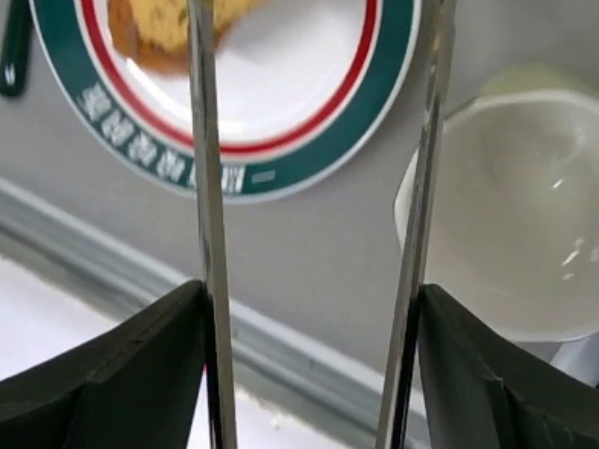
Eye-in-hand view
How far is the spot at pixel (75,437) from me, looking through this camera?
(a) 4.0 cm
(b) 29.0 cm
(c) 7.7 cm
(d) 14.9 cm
(c)
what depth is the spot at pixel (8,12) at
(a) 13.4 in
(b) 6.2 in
(a)
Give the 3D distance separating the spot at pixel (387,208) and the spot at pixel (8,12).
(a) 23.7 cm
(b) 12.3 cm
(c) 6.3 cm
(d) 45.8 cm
(a)
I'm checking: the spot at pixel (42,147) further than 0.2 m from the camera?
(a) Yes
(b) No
(a)
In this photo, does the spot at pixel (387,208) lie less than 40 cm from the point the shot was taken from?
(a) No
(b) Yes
(b)
